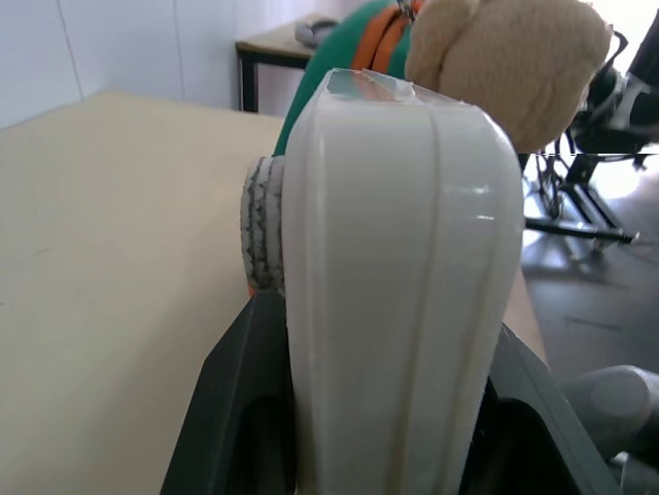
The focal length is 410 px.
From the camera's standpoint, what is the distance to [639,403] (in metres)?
0.377

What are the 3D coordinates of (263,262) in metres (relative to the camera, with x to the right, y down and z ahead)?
(-0.011, 0.002, 0.064)

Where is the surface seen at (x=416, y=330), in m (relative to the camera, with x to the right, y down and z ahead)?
(0.012, 0.011, 0.056)

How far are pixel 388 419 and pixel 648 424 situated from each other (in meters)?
0.442

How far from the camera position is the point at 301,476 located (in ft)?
0.202

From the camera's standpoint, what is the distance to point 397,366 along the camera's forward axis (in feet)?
0.183

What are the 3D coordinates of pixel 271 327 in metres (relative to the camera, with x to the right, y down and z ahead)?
(-0.010, 0.014, 0.070)

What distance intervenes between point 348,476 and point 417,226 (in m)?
0.038

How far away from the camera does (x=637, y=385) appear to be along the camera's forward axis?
0.390 m

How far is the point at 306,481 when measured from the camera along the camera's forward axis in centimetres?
6.1

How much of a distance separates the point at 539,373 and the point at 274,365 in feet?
0.139

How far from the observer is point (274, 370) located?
0.204ft

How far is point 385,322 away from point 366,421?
0.014 m

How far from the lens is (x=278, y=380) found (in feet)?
0.199

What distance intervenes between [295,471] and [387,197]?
0.044 metres

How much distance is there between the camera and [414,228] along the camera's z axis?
0.179 feet

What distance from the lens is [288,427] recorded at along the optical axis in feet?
0.198

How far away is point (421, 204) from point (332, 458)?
3.8 centimetres
